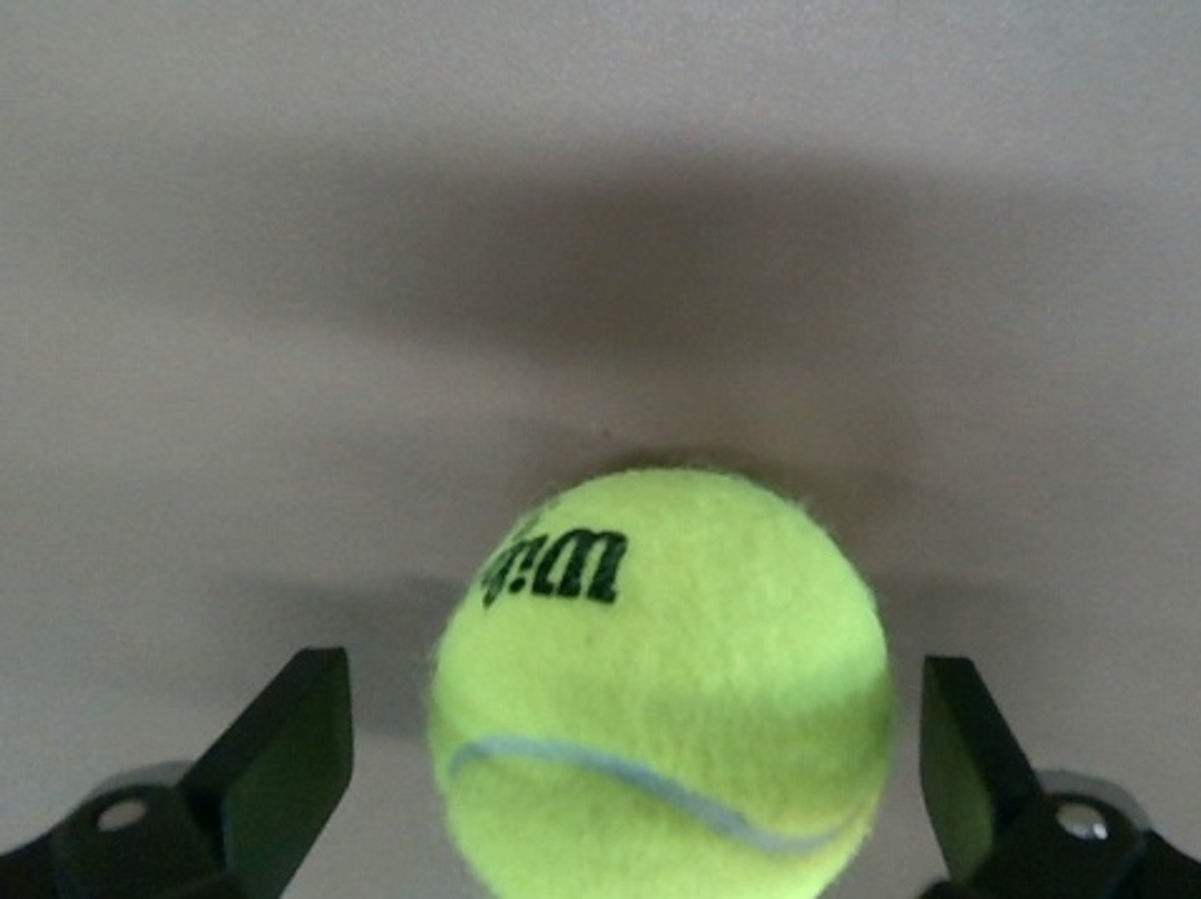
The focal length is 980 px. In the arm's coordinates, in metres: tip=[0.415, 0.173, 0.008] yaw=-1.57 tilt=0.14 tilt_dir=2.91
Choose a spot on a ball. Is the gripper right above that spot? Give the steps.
Ball: at (659, 686)
Going straight down, the gripper lands at: (645, 679)
Error right in the picture ≈ 0.006 m
Error up in the picture ≈ 0.028 m
Picture right, in the arm's axes = (cos(yaw), sin(yaw)) = (cos(-1.57), sin(-1.57)) = (0.001, -1.000)
Picture up, in the arm's axes = (-sin(yaw), cos(yaw)) = (1.000, 0.001)
Move = error right × picture right + error up × picture up = 0.006 × (0.001, -1.000) + 0.028 × (1.000, 0.001) = (0.028, -0.006) m
Target = tip + move = (0.415, 0.173) + (0.028, -0.006) = (0.443, 0.167) m
Length of the move = √(0.028² + (-0.006)²) = 0.029 m
Lined up (within 0.02 m)? 0.029 ≥ 0.02, so no
